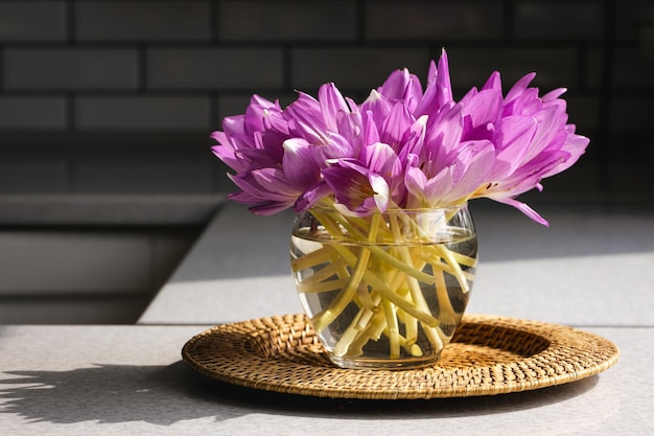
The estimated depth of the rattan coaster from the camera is 1.19 m.
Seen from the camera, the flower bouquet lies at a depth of 1.17 m.
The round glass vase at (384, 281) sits 1.19 m from the camera.
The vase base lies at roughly 1.21 m from the camera.
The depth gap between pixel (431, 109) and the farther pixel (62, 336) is 0.24 m.
